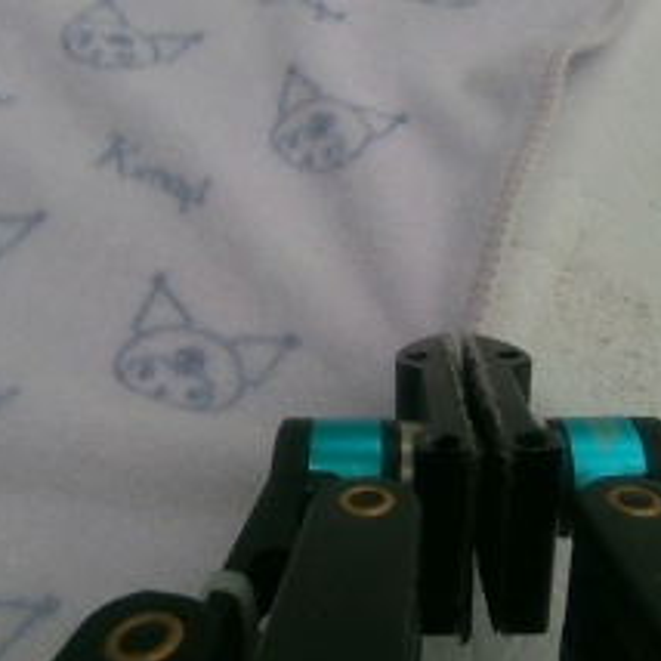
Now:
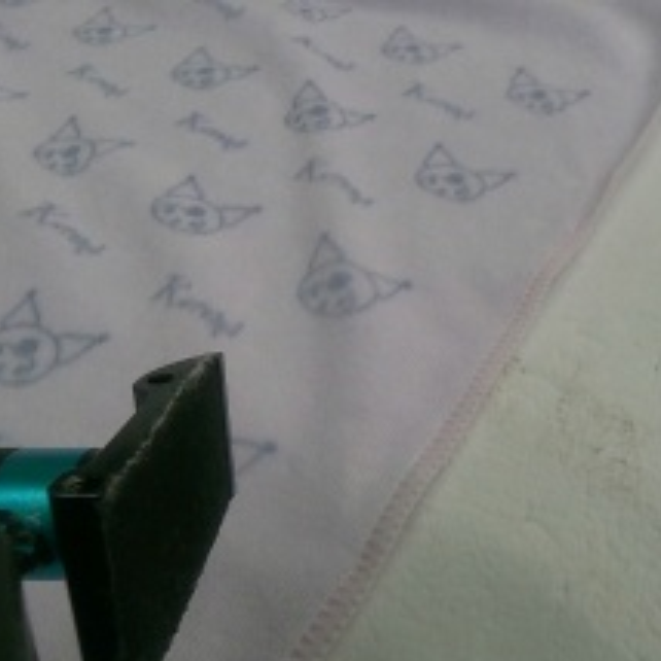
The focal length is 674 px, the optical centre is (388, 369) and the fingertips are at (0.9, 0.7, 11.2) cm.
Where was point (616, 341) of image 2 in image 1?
[630, 202]
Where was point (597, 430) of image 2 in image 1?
[605, 317]
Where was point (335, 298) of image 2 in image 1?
[320, 148]
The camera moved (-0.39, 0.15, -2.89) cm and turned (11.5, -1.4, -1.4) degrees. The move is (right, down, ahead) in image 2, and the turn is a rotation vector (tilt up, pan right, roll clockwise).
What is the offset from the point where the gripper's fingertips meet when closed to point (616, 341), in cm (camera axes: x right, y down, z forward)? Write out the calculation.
In image 1: (630, 202)
Lens distortion: small
With the camera's turn undone = (630, 202) rotated by (-11.5, 1.4, 1.4) degrees = (644, 346)
Shift in x = 644 - 616 = 28 px
Pixels from centre = 644 - 388 = 256 px
Depth = (focal length * move right - pixels from centre * move ahead) / shift = (674 * (-0.39) - 256 * (-2.89)) / 28 = (-262.86 - (-739.84)) / 28 = 476.98 / 28 = 17.0 cm
Right of the camera = (x - centre x) * depth / focal length = (616 - 388) * 17.0 / 674 = 5.8 cm
Down from the camera = (y - centre y) * depth / focal length = (341 - 369) * 17.0 / 674 = -0.7 cm
Offset = (right, down, depth) - fingertips = (5.8, -0.7, 17.0) - (0.9, 0.7, 11.2) = (4.9, -1.4, 5.8) cm
Between the fingers? no
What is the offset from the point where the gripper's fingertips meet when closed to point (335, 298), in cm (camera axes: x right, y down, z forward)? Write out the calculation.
In image 1: (320, 148)
Lens distortion: small
With the camera's turn undone = (320, 148) rotated by (-11.5, 1.4, 1.4) degrees = (343, 289)
Shift in y = 289 - 298 = -9 px, too small to triangulate
Depth by eye: about 17.7 cm
Right of the camera = (x - centre x) * depth / focal length = (335 - 388) * 17.7 / 674 = -1.4 cm
Down from the camera = (y - centre y) * depth / focal length = (298 - 369) * 17.7 / 674 = -1.9 cm
Offset = (right, down, depth) - fingertips = (-1.4, -1.9, 17.7) - (0.9, 0.7, 11.2) = (-2.3, -2.6, 6.5) cm
Between the fingers? no
